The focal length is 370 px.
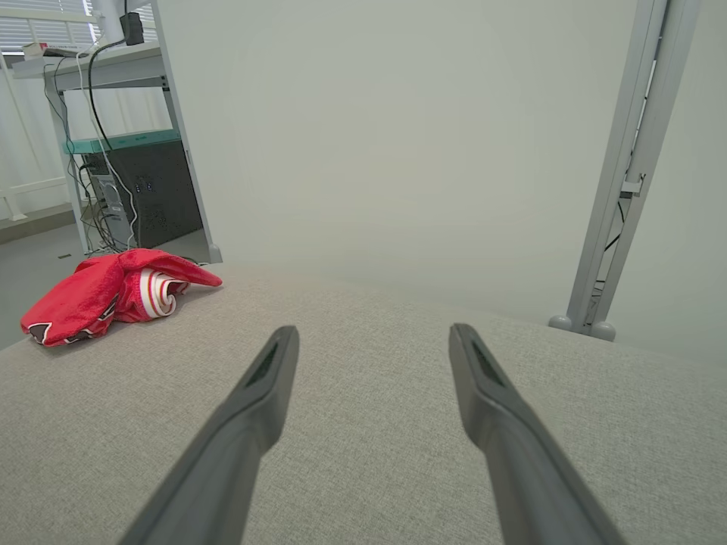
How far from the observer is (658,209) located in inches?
22.33

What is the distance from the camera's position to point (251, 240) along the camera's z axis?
105.7cm

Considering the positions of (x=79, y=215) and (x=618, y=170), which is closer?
(x=618, y=170)

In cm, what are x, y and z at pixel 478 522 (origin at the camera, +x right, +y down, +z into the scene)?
(7.0, 15.3, 21.4)

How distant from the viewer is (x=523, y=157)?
2.083 ft

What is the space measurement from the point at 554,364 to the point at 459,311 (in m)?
0.148

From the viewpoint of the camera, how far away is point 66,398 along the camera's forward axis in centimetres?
34.6

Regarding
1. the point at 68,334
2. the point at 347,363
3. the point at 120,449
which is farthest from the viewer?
the point at 68,334

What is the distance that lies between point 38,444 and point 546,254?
0.731 meters

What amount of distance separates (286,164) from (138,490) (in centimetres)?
75.6

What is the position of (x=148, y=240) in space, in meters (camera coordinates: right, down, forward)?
(-1.096, -0.161, 1.918)

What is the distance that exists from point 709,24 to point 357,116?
537 millimetres

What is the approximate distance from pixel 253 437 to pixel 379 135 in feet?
2.434

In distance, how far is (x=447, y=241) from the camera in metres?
0.758

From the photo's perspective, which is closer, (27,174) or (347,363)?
(347,363)

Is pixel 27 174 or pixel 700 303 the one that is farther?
pixel 27 174

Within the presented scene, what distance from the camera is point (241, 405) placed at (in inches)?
2.98

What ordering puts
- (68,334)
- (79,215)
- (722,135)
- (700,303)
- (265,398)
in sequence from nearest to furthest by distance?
1. (265,398)
2. (68,334)
3. (722,135)
4. (700,303)
5. (79,215)

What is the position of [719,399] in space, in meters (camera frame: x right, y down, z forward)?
(0.319, 0.113, 0.312)

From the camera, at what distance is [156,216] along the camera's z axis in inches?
76.45

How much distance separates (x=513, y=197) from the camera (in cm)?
66.6

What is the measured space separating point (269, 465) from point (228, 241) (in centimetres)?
94.2

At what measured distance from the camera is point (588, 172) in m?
0.595
